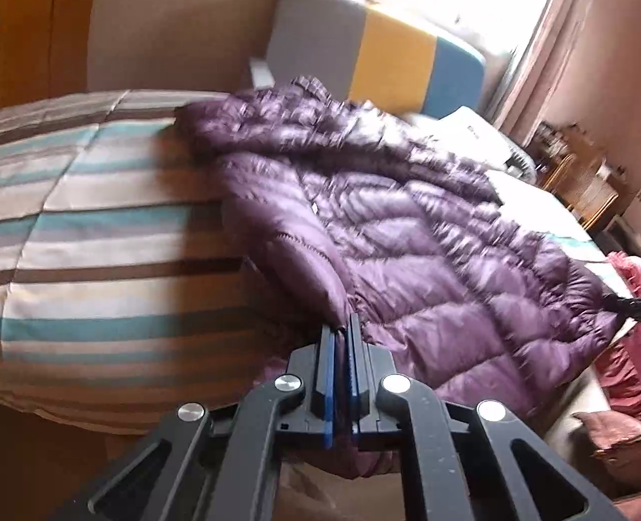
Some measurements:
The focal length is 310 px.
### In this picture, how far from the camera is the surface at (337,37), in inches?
38.3 in

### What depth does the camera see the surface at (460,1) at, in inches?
44.3 in

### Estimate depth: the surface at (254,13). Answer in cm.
104.7 cm

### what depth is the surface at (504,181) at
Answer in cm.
67.5 cm

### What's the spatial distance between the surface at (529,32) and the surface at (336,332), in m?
2.102 m

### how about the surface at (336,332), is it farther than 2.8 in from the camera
Yes

